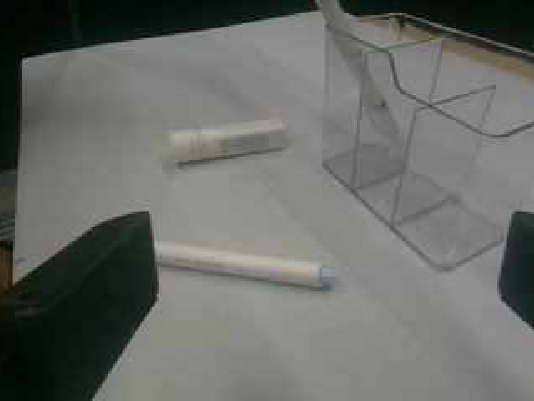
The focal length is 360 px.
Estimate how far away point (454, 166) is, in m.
0.164
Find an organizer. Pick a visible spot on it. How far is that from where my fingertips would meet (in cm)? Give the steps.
Where the fingertips would meet: pixel (316, 221), depth ≈ 11.2 cm
Organizer: pixel (471, 99), depth ≈ 19.0 cm
Forward = object depth − fingertip depth = 19.0 − 11.2 = 7.8 cm
Right of the fingertips ≈ 8.7 cm
Down from the fingertips ≈ -5.9 cm
Total distance = √(forward² + right² + down²) = √(7.8² + 8.7² + (-5.9)²) = 13.1 cm
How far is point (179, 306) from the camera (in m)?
0.186
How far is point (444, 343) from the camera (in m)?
0.168
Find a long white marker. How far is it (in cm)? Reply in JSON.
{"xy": [284, 271], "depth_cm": 19.0}
